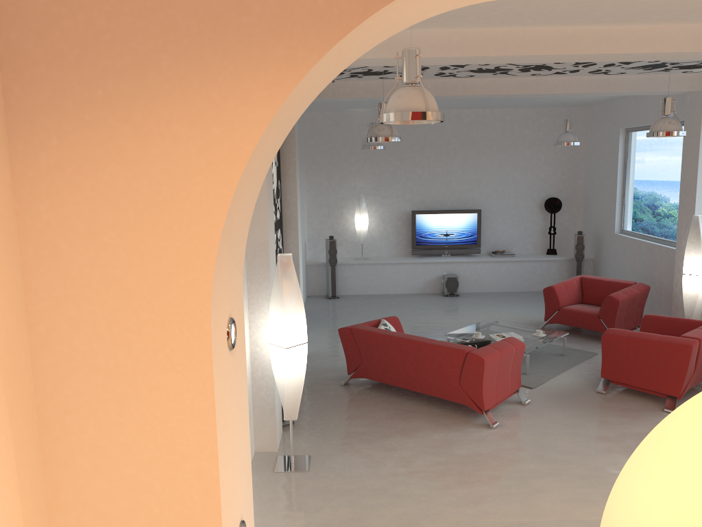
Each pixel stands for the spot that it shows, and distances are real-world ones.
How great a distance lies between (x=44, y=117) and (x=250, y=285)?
3578 millimetres

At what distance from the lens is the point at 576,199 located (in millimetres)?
12062

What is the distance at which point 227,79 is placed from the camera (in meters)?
1.55

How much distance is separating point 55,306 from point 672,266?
352 inches

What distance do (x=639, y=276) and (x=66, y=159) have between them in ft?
32.2

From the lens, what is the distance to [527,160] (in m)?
11.9

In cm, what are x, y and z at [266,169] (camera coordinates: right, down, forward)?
(-28, -31, 202)

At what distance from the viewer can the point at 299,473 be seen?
496 cm

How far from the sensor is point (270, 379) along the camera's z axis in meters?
5.24

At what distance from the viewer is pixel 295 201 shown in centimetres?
778

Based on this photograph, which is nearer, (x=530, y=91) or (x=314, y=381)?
(x=314, y=381)

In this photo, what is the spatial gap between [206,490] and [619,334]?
567 centimetres

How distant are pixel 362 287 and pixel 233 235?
9952 millimetres

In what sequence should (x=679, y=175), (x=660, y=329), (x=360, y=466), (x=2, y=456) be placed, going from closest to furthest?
(x=2, y=456), (x=360, y=466), (x=660, y=329), (x=679, y=175)

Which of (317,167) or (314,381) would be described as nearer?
(314,381)

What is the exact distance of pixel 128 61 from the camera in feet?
5.08

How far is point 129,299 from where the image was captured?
5.40ft

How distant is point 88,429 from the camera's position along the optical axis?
171 centimetres

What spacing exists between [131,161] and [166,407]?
0.68 meters

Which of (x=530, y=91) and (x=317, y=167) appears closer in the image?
(x=530, y=91)

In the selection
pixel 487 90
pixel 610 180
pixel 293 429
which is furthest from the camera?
pixel 610 180

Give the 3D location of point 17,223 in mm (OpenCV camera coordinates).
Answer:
(-885, -106, 1614)

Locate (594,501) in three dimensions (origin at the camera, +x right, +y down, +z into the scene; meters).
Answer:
(1.79, 1.75, 4.47)
